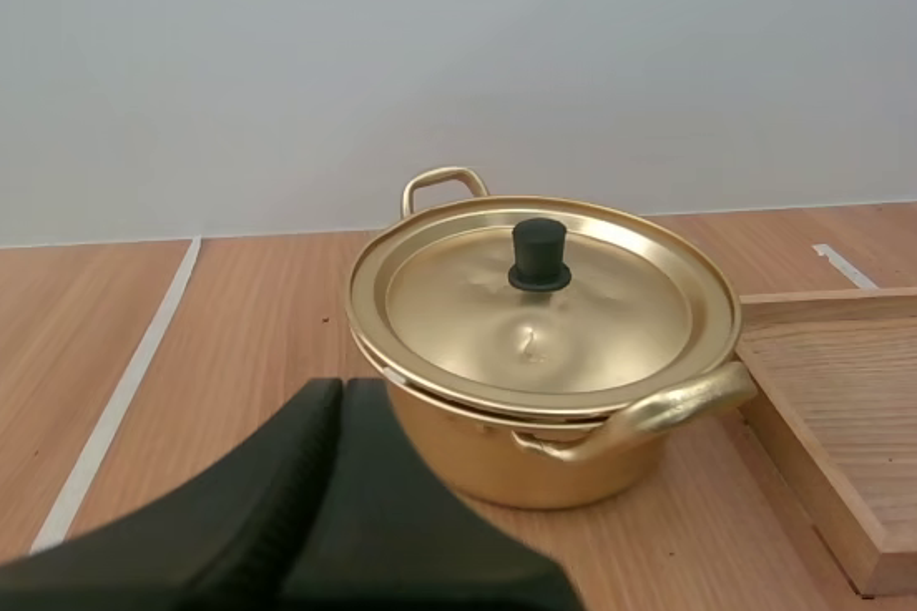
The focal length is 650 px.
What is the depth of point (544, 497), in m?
0.26
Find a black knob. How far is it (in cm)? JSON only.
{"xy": [537, 254], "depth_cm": 27.3}
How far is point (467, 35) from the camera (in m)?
0.43
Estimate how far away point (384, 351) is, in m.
0.25
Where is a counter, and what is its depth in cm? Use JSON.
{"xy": [22, 366], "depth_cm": 37.1}
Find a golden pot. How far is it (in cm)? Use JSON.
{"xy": [544, 454], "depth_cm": 22.9}
